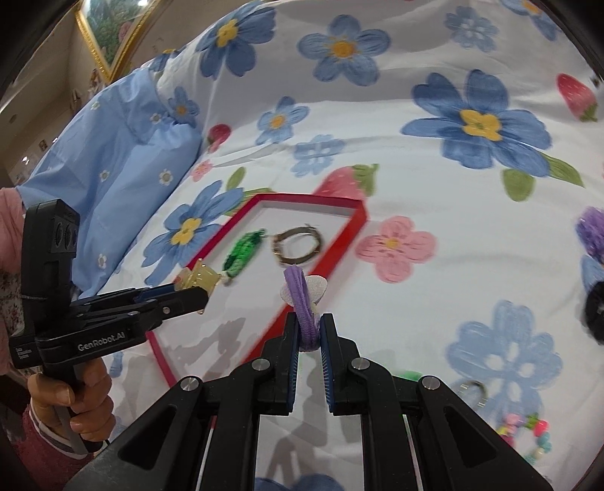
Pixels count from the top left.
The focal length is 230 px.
The surface at [318, 196] and the surface at [281, 212]: which is further from the camera?
The surface at [281, 212].

What's the range from the camera to the surface at [199, 257]?
332 millimeters.

Say the depth of the surface at [209, 107].
523 millimeters.

Between the surface at [312, 415] and the surface at [318, 196], how far is it?
247 millimeters.

